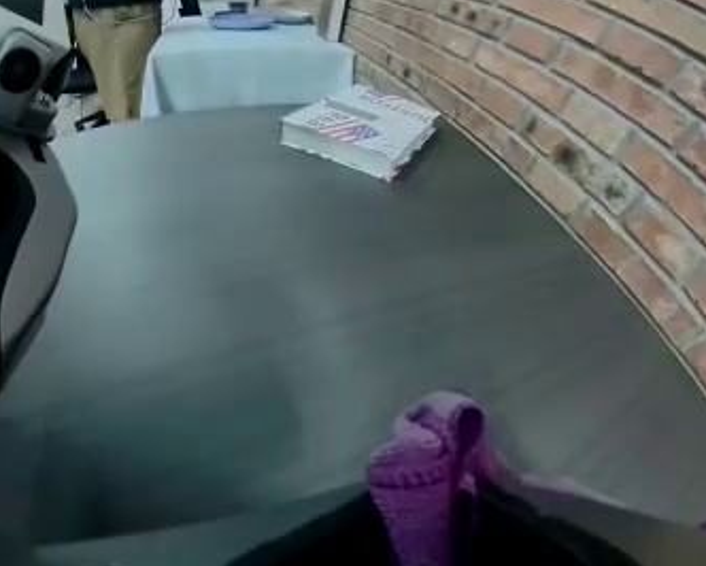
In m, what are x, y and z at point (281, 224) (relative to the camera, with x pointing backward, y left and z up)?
(-0.342, 0.075, 0.061)

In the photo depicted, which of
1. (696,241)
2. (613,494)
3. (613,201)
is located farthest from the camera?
(613,201)

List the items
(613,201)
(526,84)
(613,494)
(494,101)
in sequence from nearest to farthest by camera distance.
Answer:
(613,494), (613,201), (526,84), (494,101)

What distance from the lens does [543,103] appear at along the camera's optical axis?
426 mm

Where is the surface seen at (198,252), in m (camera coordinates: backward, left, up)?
(-0.305, 0.146, 0.031)

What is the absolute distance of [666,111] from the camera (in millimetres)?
257

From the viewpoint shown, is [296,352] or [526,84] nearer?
[296,352]

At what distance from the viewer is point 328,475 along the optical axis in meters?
0.186

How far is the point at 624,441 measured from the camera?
203 millimetres

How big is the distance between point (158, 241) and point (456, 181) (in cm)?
38.8

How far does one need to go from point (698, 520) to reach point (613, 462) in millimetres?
134

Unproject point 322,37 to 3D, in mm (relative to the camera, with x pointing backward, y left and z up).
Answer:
(-1065, 151, 891)

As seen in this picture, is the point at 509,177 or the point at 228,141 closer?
the point at 228,141

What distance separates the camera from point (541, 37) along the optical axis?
0.399 meters

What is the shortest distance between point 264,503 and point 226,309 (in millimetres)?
152

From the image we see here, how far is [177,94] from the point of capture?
2.862ft

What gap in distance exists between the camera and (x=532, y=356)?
261mm

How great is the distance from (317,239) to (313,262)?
0.110ft

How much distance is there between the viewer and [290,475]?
0.184 metres

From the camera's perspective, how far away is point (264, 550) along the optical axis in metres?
0.052

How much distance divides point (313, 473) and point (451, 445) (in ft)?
0.449

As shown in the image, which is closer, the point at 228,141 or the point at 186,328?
the point at 186,328
